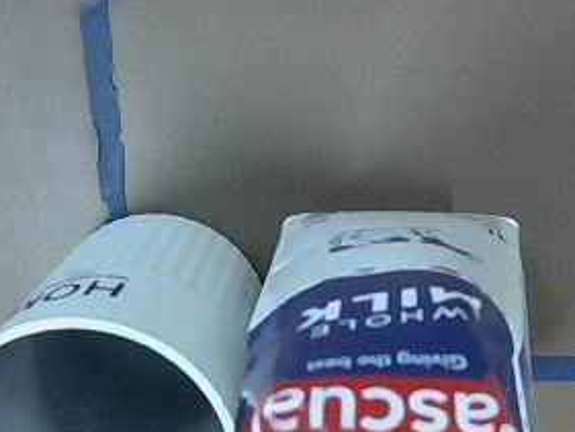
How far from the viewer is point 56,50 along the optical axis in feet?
1.043

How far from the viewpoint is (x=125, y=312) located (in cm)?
24.8

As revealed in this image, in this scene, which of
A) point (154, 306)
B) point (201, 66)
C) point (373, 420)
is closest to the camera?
point (373, 420)

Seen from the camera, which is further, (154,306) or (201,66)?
(201,66)

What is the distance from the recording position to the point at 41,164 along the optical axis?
0.331 meters

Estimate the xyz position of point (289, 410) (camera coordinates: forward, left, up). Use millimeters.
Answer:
(160, 0, -33)

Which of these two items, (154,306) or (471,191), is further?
(471,191)

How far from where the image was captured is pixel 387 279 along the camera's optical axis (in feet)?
0.633

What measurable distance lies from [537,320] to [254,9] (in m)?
0.143

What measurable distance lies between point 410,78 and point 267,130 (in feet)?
0.164

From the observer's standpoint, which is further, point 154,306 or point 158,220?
point 158,220

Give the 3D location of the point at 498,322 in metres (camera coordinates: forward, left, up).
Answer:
(0.192, -0.043, -0.022)

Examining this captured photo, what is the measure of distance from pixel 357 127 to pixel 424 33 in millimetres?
37

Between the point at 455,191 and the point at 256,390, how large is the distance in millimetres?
166

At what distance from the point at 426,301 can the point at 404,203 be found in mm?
139

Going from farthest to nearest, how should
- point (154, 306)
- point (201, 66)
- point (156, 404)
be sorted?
1. point (156, 404)
2. point (201, 66)
3. point (154, 306)

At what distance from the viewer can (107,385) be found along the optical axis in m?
0.334

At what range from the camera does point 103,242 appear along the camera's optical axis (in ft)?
1.000

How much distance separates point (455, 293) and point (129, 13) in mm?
168

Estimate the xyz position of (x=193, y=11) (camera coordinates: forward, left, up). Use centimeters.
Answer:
(30.9, 3.0, 6.5)

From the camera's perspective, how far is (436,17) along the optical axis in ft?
0.987

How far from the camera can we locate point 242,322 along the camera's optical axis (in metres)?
0.290

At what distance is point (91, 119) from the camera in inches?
12.76
